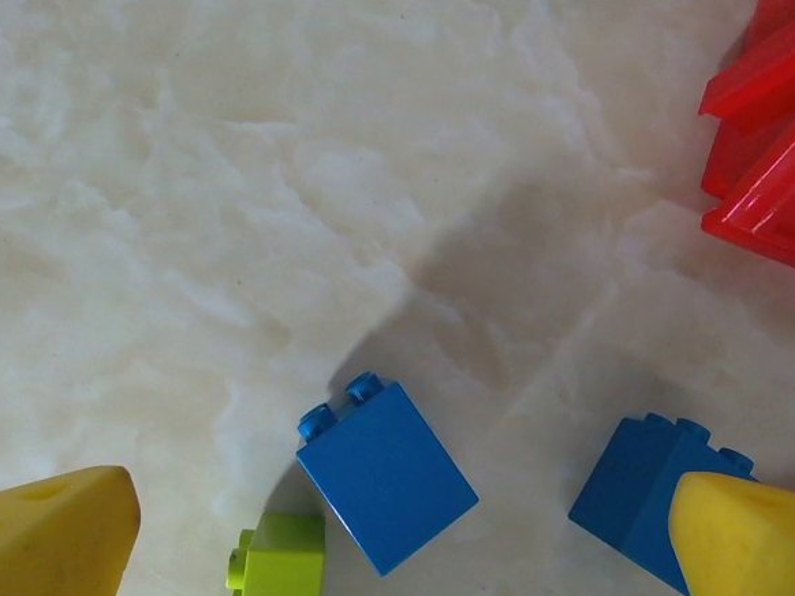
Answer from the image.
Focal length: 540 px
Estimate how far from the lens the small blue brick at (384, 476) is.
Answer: 137 millimeters
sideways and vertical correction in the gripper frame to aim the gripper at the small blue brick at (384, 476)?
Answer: Left 5 millimeters and down 28 millimeters
